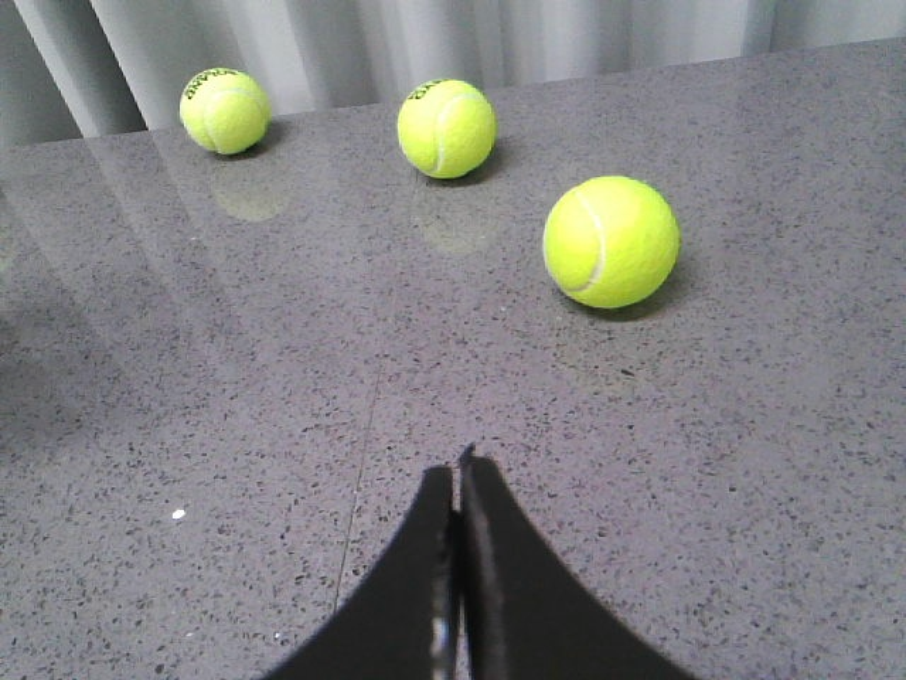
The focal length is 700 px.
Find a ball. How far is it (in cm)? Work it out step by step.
Position in the image: (612, 230)
Edges: (544, 242), (680, 242)
Span in pixels = 680 - 544 = 136 px
True span ≈ 6.6 cm
Distance = focal length · true span / span in pixels = 700 · 6.6 / 136 = 34.0 cm
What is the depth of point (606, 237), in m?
0.331
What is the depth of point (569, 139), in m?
0.521
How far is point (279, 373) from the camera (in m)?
0.368
